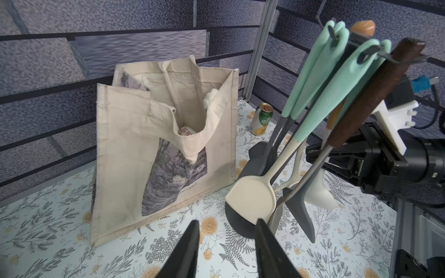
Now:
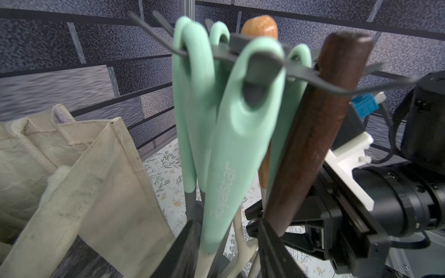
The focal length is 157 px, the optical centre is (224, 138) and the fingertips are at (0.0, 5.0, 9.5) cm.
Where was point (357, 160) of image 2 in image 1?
[404, 124]
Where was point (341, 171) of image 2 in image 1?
[389, 123]
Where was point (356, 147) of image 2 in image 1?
[404, 108]
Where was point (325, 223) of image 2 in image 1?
[366, 155]
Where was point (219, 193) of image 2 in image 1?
[327, 100]
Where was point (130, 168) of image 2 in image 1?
[230, 105]
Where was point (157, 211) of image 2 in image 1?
[232, 141]
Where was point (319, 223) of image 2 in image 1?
[362, 155]
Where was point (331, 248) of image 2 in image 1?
[364, 177]
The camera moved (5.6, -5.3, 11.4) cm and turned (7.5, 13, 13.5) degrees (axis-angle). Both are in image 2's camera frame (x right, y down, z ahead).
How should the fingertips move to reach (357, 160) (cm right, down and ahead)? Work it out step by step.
In image 1: (404, 124)
Lens distortion: small
Without the rotation = (404, 124) rotated by (-7.5, -13, -13.5) degrees = (332, 115)
Parallax in y = 115 - 160 = -45 px
Pixels from centre = 115 - 138 = -23 px
Depth = (focal length * move down - pixels from centre * move ahead) / parallax = (157 * (-5.3) - (-23) * 11.4) / (-45) = (-832.1 - (-262.2)) / (-45) = -569.9 / (-45) = 12.7 cm
Right of the camera = (x - centre x) * depth / focal length = (357 - 224) * 12.7 / 157 = 10.8 cm
Down from the camera = (y - centre y) * depth / focal length = (160 - 138) * 12.7 / 157 = 1.8 cm
Offset = (right, down, depth) - fingertips = (10.8, 1.8, 12.7) - (0.0, 5.0, 9.5) = (10.8, -3.2, 3.2) cm
Between the fingers? no
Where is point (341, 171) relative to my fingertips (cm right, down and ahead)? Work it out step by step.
In image 1: (389, 123)
Lens distortion: small
Without the rotation = (389, 123) rotated by (-7.5, -13, -13.5) degrees = (322, 117)
Parallax in y = 117 - 171 = -54 px
Pixels from centre = 117 - 138 = -21 px
Depth = (focal length * move down - pixels from centre * move ahead) / parallax = (157 * (-5.3) - (-21) * 11.4) / (-54) = (-832.1 - (-239.4)) / (-54) = -592.7 / (-54) = 11.0 cm
Right of the camera = (x - centre x) * depth / focal length = (341 - 224) * 11.0 / 157 = 8.2 cm
Down from the camera = (y - centre y) * depth / focal length = (171 - 138) * 11.0 / 157 = 2.3 cm
Offset = (right, down, depth) - fingertips = (8.2, 2.3, 11.0) - (0.0, 5.0, 9.5) = (8.2, -2.7, 1.5) cm
Between the fingers? no
